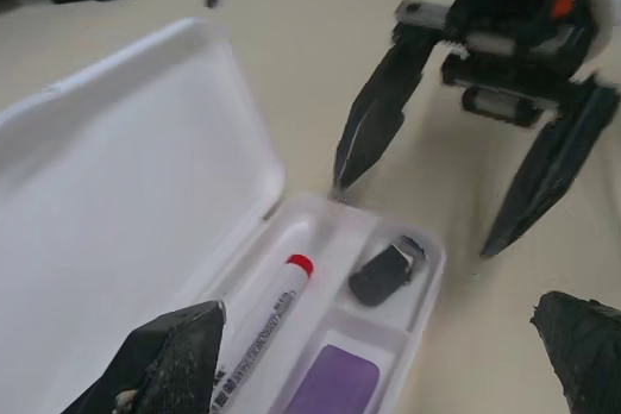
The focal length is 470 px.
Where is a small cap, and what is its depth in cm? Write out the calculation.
Location: (331, 399)
Edge pixels: (305, 376), (364, 408)
Size in the image = sqrt((364 - 305)**2 + (408 - 376)**2) = 67 px
Physical size ~ 2.5 cm
Depth = focal length * physical size / size in the image = 470 * 2.5 / 67 = 17.5 cm
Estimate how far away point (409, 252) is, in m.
0.217
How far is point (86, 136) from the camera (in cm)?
14.6
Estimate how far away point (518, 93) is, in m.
0.185
